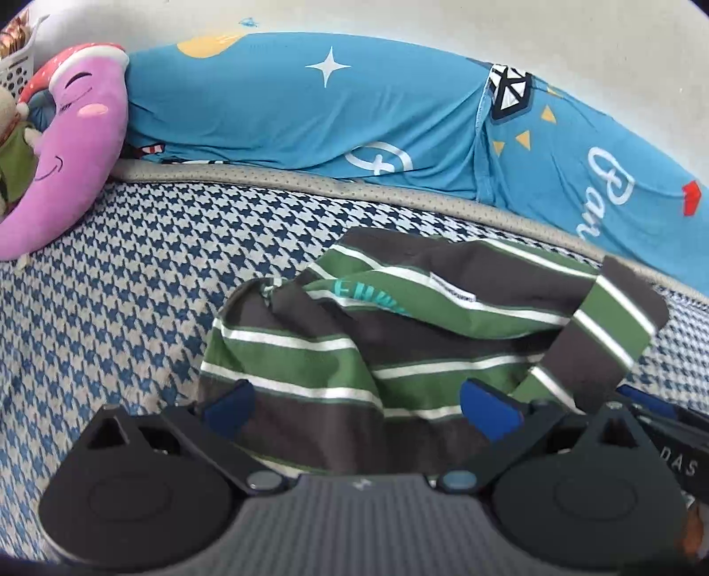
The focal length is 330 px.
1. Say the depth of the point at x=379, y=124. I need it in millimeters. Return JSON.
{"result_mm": 327}
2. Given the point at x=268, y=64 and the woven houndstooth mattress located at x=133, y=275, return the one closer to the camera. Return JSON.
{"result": "woven houndstooth mattress located at x=133, y=275"}
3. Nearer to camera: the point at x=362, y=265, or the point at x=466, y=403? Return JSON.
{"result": "point at x=466, y=403"}
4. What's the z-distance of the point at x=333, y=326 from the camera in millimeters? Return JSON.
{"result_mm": 204}
